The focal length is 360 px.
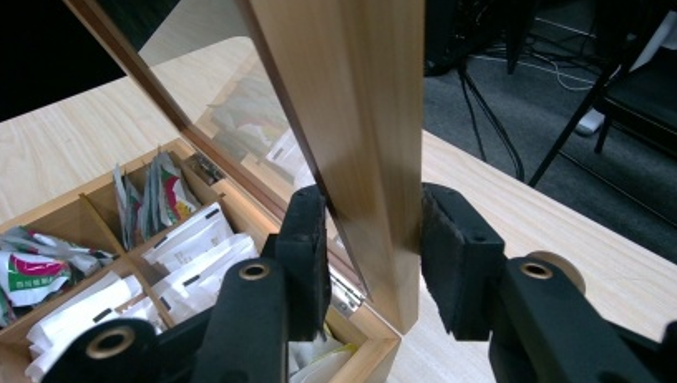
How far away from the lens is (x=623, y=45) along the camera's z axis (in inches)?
34.00

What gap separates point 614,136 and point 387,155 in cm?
173.5

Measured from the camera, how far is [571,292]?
0.06 metres

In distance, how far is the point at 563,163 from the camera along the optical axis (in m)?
1.30

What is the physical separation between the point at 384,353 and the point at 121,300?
0.505 ft

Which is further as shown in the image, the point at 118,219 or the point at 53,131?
the point at 53,131

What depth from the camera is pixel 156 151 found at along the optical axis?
11.00 inches

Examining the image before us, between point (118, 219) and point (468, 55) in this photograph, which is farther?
point (468, 55)

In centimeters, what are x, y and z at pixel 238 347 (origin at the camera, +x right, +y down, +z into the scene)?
(-1.4, 2.2, 5.1)

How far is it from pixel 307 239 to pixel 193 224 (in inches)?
7.34

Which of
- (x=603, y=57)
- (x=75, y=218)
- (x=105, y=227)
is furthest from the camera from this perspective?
(x=603, y=57)

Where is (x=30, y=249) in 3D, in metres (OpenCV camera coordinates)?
(-0.190, 0.036, 0.222)

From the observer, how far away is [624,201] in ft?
3.89

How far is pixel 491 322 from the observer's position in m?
0.07

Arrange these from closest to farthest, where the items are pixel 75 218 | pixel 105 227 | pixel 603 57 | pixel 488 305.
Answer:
1. pixel 488 305
2. pixel 105 227
3. pixel 75 218
4. pixel 603 57

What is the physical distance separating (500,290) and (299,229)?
4.2cm

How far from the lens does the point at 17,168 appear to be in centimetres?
37.4

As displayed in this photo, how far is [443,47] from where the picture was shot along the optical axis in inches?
61.42

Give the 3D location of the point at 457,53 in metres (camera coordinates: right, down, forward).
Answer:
(0.541, -0.629, 1.629)

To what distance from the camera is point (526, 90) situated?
1.62 meters

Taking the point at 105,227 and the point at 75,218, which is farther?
the point at 75,218

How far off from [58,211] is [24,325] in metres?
0.08

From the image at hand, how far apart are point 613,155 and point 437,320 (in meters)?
1.45
